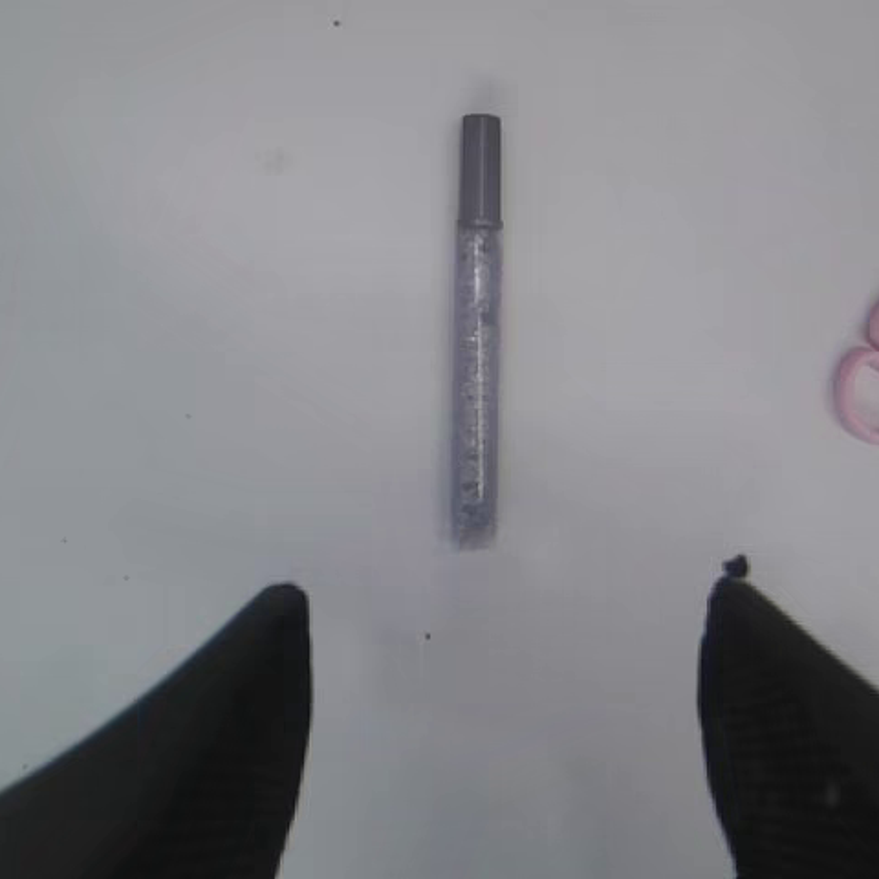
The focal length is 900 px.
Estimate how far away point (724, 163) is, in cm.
27.8
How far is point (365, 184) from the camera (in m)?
0.268
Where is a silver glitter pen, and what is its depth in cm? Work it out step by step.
Position in the image: (478, 220)
Opposite edges: (473, 546), (480, 116)
Size in the image = sqrt((480 - 473)^2 + (546 - 116)^2) = 430 px
Actual size ≈ 12.7 cm
Depth = focal length * actual size / size in the image = 900 * 12.7 / 430 = 26.6 cm
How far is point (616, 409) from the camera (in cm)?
28.3
